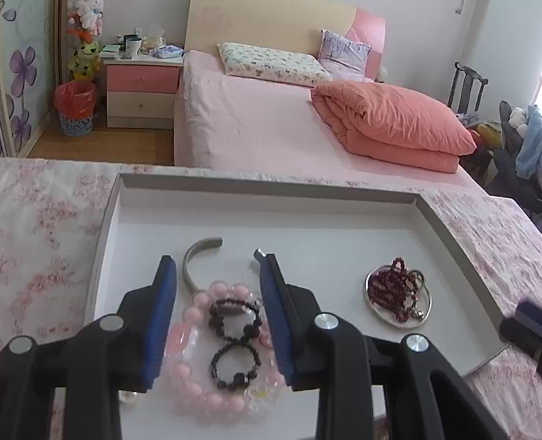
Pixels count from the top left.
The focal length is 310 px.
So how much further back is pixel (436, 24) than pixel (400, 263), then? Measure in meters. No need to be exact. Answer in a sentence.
The distance from the camera to pixel (436, 24) minus the distance to pixel (400, 263) comes out to 1.86 m.
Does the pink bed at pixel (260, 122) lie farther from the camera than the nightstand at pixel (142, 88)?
no
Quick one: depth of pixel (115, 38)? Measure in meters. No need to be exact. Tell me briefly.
Pixel (115, 38) has a depth from the camera of 1.61 m.
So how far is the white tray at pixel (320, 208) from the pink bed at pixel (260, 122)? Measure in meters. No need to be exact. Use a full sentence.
The estimated distance from the pink bed at pixel (260, 122) to the white tray at pixel (320, 208) is 0.97 m.
